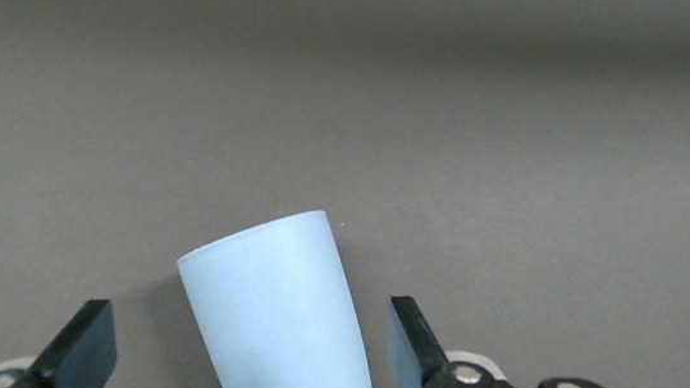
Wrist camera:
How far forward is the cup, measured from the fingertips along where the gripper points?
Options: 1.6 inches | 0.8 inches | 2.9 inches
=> 1.6 inches
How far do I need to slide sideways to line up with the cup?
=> Right 0.3 inches
